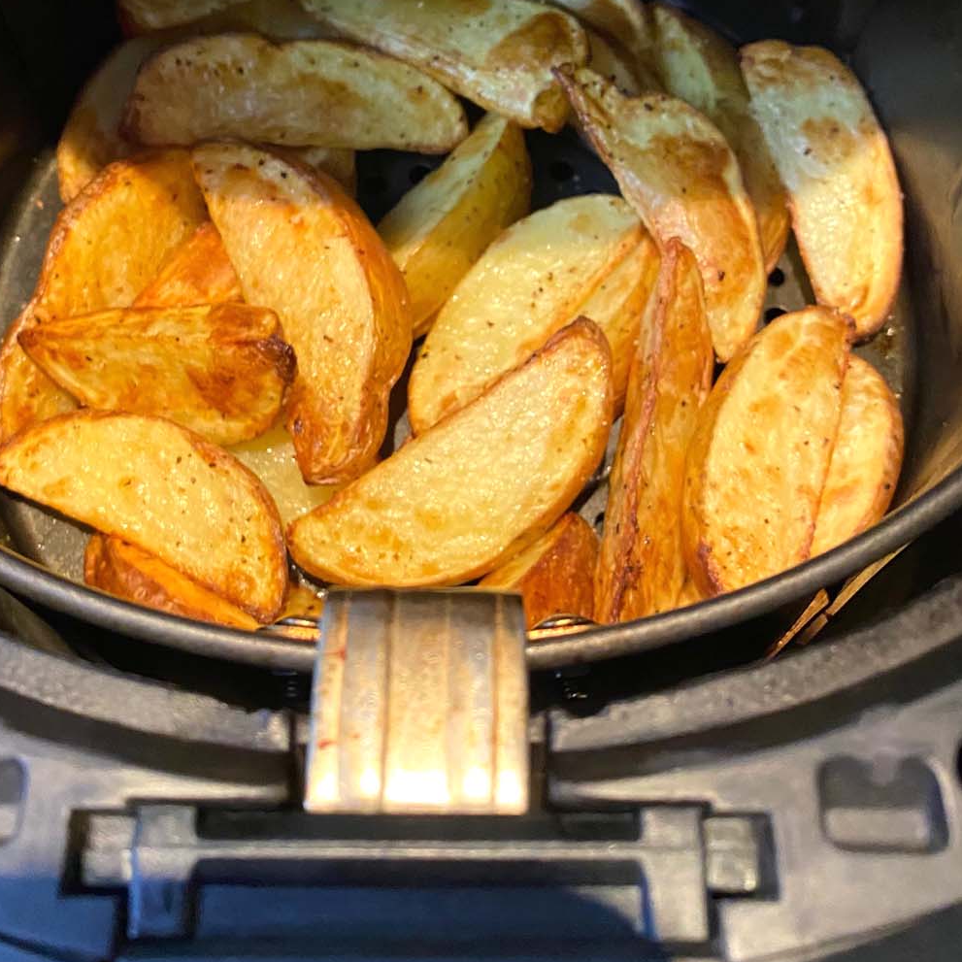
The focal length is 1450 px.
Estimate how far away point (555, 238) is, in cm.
30.4
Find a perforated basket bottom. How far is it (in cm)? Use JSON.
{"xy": [373, 199], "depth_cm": 35.3}
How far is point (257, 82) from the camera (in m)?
0.315
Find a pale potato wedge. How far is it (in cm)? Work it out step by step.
Location: (655, 449)
Endpoints: (624, 620), (683, 245)
Apparent size = √((683 - 624)² + (620 - 245)²) = 380 px
Actual size ≈ 7.2 cm
Depth = focal length × actual size / apparent size = 1450 × 7.2 / 380 = 27.5 cm
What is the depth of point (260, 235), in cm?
29.6
